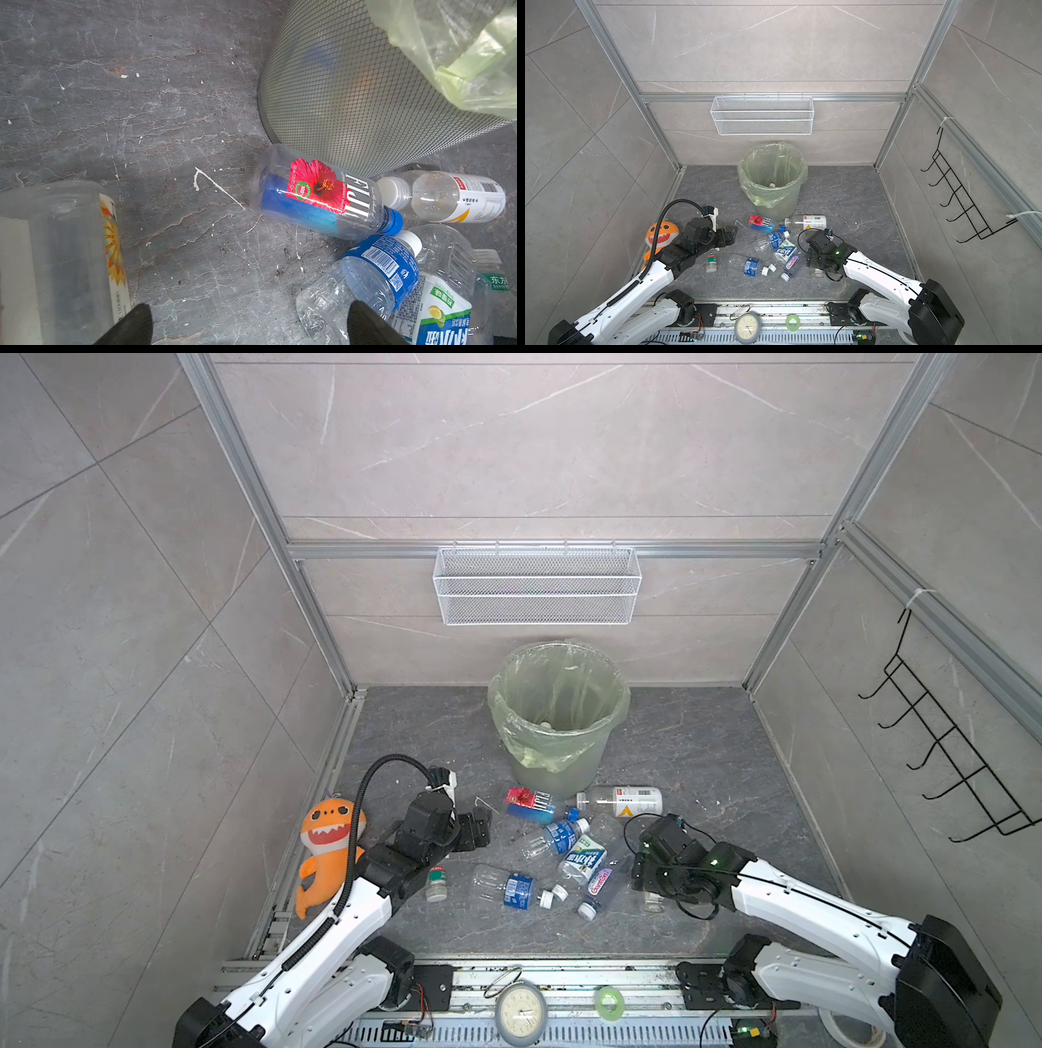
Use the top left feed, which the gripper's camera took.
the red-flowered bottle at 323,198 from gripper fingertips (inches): 5.4
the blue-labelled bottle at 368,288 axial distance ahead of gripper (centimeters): 8.0
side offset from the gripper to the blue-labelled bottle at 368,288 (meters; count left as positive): -0.105
